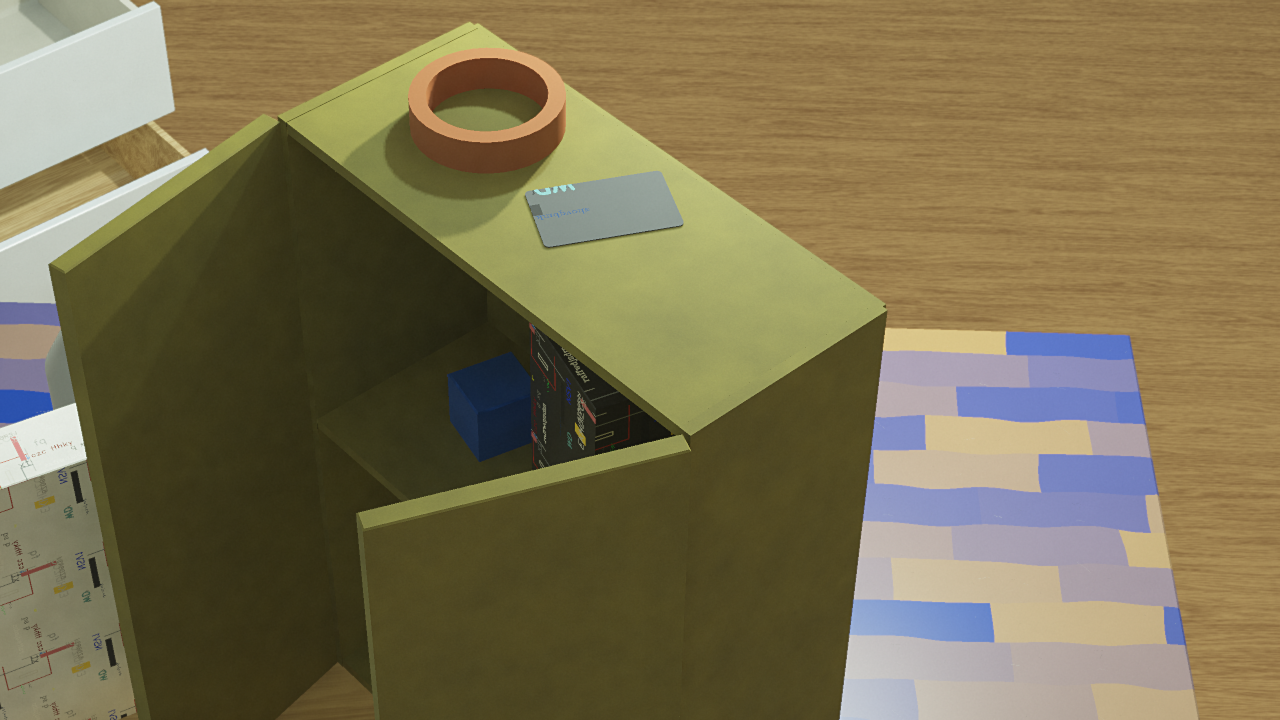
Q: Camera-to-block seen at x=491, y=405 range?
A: Around 5.3 ft
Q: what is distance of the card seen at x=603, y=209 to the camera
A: Around 4.7 ft
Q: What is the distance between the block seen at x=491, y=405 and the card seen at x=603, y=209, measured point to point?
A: Around 0.8 ft
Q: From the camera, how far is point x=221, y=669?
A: Around 5.7 ft
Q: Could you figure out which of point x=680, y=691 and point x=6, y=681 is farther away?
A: Point x=6, y=681
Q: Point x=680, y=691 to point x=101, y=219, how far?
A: Around 4.4 ft
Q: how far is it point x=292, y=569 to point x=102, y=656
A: Around 0.5 ft
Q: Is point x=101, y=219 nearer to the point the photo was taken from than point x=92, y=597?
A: Nope
